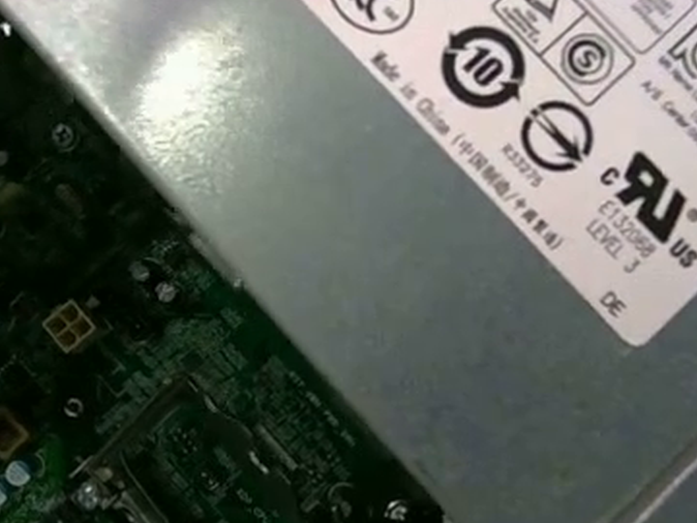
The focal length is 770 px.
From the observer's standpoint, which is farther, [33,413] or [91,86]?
[33,413]

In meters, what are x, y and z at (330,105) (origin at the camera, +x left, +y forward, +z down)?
(0.001, 0.062, -0.013)

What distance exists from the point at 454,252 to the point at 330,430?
14.5cm

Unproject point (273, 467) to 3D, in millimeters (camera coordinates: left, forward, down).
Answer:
(19, 197, 53)

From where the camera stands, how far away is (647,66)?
63 millimetres

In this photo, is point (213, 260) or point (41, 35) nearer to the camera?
point (41, 35)

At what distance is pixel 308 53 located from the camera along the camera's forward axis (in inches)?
2.45

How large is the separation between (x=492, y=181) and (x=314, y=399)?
146mm

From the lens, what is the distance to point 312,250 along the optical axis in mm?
61

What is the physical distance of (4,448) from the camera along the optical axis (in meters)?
0.19

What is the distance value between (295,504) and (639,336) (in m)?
0.15

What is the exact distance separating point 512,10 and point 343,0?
0.01 m

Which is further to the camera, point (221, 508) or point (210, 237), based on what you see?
point (221, 508)

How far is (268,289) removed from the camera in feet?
0.20

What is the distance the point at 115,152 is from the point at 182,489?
0.09m

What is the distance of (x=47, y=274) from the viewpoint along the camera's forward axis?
200 mm

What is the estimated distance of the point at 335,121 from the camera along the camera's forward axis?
0.203 feet

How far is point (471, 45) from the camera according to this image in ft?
0.21

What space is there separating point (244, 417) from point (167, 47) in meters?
0.15

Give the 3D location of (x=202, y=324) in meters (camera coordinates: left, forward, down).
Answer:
(0.038, 0.200, 0.016)

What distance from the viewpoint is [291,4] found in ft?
0.20
